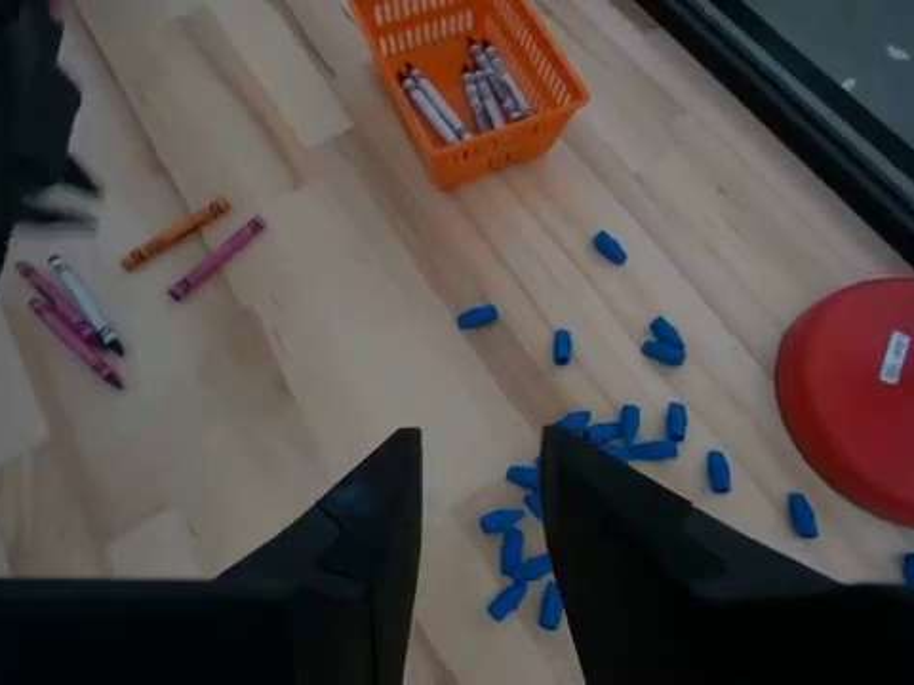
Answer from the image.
- Which side of the image centre is crowded by the red crayon at (252, 229), left or right?
= left
- With image x growing to the right, if the target is the magenta crayon at (48, 288) and the gripper is at the red crayon at (252, 229), is the error (target x minus gripper x) positive or negative?
= negative
- Does the magenta crayon at (48, 288) lie within pixel columns width / 2 to width?
= no
